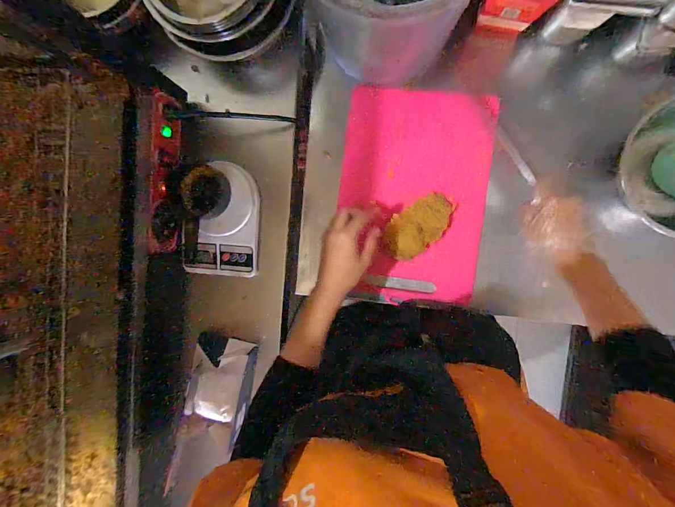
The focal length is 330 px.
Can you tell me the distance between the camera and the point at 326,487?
0.244 meters

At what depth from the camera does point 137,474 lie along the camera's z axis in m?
0.475

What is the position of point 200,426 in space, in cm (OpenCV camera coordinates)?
(-21.9, 27.7, 53.4)

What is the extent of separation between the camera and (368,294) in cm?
58.6

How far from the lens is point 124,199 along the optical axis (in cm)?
45.7

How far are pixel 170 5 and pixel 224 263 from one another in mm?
382

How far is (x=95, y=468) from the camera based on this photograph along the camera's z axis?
1.557 feet

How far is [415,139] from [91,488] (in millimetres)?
731

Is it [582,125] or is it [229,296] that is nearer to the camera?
[229,296]

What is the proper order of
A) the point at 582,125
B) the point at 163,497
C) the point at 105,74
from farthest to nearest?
the point at 582,125 → the point at 163,497 → the point at 105,74

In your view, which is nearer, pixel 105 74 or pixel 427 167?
pixel 105 74

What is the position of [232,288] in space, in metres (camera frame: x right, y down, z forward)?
(-0.177, 0.059, 0.559)

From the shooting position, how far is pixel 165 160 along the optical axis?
498 mm

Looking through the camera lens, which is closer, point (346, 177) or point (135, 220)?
point (135, 220)

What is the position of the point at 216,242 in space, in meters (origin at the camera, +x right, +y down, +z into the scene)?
(-0.197, -0.017, 0.542)

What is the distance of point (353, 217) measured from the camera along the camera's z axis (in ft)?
1.587

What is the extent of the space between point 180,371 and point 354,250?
333 millimetres

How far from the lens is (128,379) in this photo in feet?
1.526

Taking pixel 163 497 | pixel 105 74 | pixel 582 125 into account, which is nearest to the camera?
pixel 105 74

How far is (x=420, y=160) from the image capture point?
0.584 m

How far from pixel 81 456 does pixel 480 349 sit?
0.609m

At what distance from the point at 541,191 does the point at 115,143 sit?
2.471 feet

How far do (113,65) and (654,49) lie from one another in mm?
725
